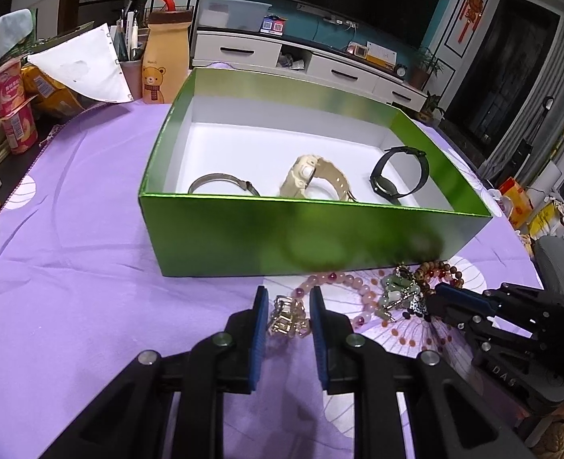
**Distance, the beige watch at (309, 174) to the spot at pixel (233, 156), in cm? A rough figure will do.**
~9 cm

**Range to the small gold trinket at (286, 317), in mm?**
~128 mm

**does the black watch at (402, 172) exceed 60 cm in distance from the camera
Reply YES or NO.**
NO

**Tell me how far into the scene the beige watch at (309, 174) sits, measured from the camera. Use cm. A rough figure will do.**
~19 cm

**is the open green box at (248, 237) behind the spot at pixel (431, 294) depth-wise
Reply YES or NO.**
NO

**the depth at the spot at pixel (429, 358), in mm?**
~62 mm

